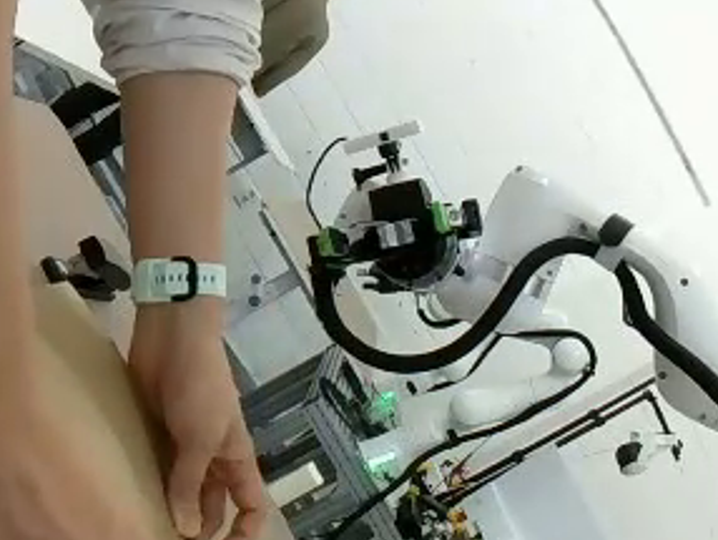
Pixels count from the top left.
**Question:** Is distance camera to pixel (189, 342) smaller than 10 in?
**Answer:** no

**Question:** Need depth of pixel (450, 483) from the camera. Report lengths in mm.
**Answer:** approx. 2989 mm

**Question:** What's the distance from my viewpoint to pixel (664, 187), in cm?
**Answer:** approx. 409 cm

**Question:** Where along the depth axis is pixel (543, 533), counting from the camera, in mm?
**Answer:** approx. 2644 mm

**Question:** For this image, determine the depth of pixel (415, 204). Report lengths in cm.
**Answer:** approx. 84 cm

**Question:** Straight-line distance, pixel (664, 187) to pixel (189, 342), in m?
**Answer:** approx. 3.88 m

